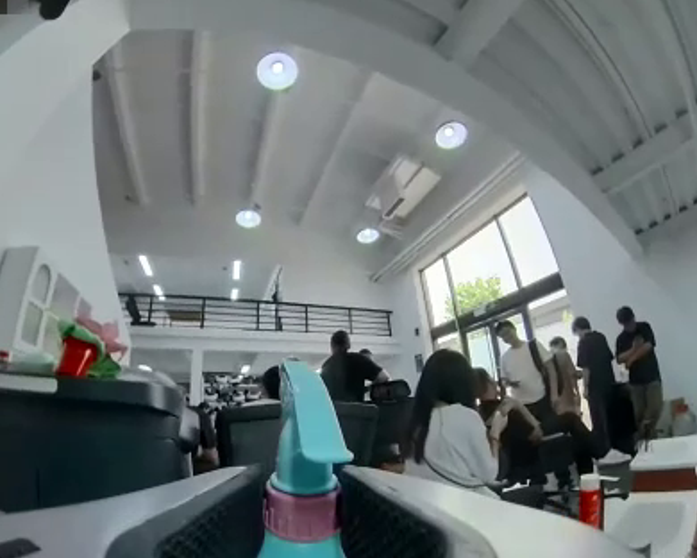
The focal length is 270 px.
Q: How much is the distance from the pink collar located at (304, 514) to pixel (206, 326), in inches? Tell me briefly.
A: Between the pink collar located at (304, 514) and pixel (206, 326), the distance is 254.6 inches.
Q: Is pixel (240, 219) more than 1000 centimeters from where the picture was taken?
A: nope
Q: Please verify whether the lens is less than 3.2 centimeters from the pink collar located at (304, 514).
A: nope
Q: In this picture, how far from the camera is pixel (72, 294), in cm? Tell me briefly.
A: Pixel (72, 294) appears at a camera distance of 147.6 centimeters.
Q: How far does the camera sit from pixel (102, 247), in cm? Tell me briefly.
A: The range from the camera to pixel (102, 247) is 232.2 centimeters.
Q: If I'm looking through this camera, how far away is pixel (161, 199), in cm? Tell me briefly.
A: Pixel (161, 199) sits 586.3 centimeters from the camera.
